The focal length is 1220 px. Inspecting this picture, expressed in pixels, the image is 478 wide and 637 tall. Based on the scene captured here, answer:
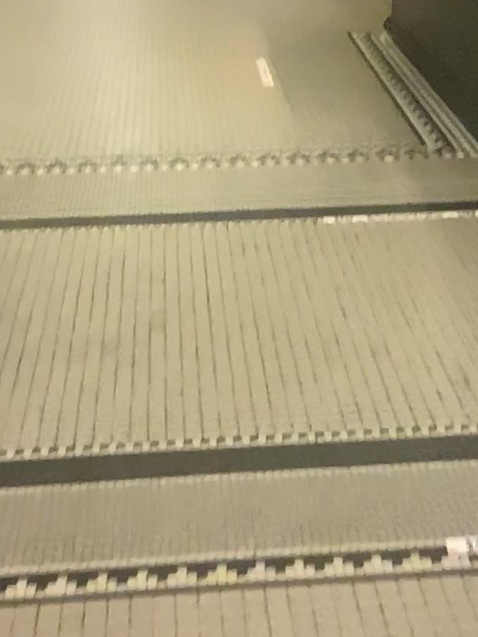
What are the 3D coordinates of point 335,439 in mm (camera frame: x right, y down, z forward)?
(234, 289, 2960)

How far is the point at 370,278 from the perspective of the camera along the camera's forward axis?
385cm

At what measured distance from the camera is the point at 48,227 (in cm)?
428

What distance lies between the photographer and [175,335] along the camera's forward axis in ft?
11.5

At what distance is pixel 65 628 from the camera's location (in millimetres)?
2358

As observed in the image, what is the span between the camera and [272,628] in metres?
2.35

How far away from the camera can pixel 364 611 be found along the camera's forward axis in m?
2.38

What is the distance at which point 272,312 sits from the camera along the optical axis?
3630 millimetres

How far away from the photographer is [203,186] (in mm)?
4610

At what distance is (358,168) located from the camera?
15.4 ft
